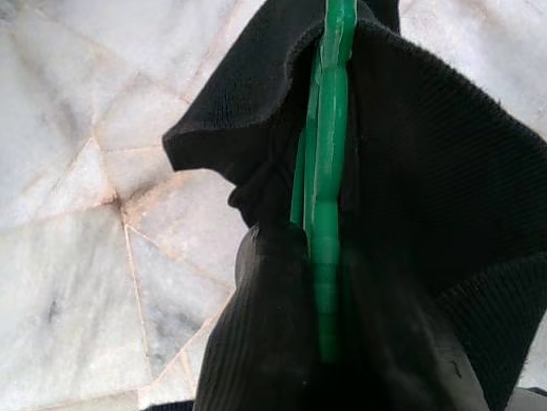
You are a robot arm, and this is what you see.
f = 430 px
In three-dimensional space, how far apart are the surface at column 10, row 111 and the surface at column 177, row 352? Use a full sentence. -> A string stretched from the surface at column 10, row 111 to the surface at column 177, row 352 would measure 57 cm.
how far away is the surface at column 178, row 209 from the camera in this shot
Use a full sentence. -> The camera sees the surface at column 178, row 209 at a depth of 73 cm.
How much extra distance from the camera does the surface at column 177, row 352 have compared with the surface at column 524, row 263? Use a full sentence. -> Taking the surface at column 524, row 263 as the reference, the surface at column 177, row 352 is farther away by 61 cm.
How far off is the surface at column 266, row 148 from whoever took this picture? Use a full sentence. -> The surface at column 266, row 148 appears at a camera distance of 14 cm.
